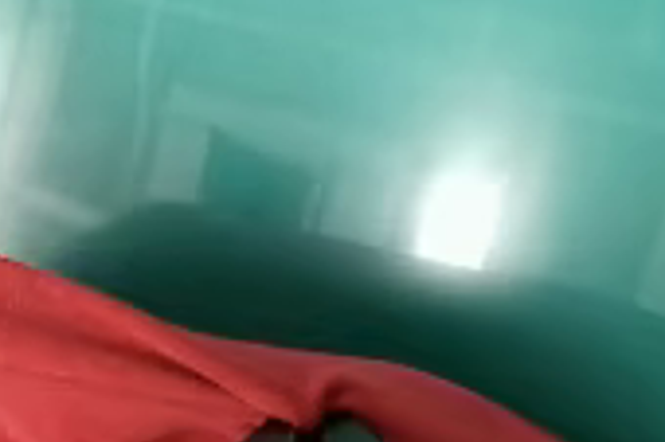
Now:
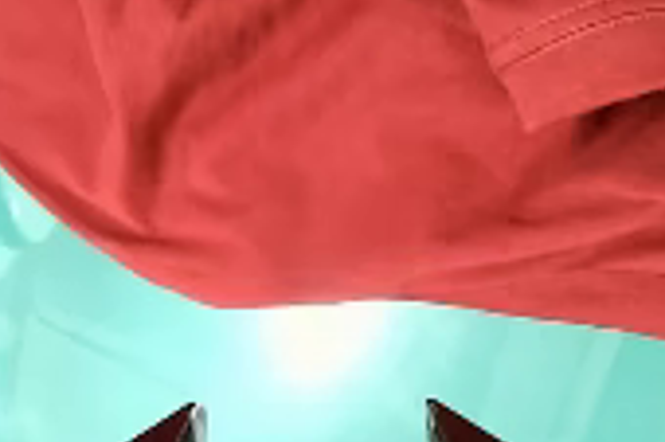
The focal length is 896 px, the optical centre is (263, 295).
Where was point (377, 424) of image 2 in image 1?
out of view
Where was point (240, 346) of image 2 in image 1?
out of view
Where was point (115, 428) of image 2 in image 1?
out of view
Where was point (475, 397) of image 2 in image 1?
out of view
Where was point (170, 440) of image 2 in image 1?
on the gripper
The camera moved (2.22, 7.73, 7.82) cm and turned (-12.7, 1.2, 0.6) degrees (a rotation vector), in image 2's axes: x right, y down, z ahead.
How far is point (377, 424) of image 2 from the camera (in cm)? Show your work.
Match in image 1: out of view, so can't triangulate
Depth by eye ≈ 40.6 cm
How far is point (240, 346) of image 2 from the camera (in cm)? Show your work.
Match in image 1: out of view, so can't triangulate
Depth by eye ≈ 42.8 cm
